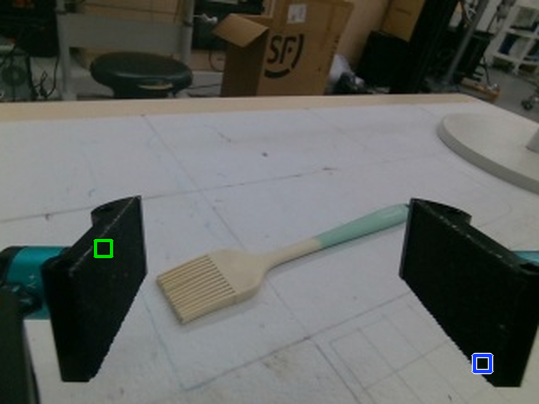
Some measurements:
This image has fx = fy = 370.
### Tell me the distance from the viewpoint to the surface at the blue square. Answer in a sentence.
It's about 0.075 m away.

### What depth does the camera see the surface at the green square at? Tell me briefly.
0.073 m or so.

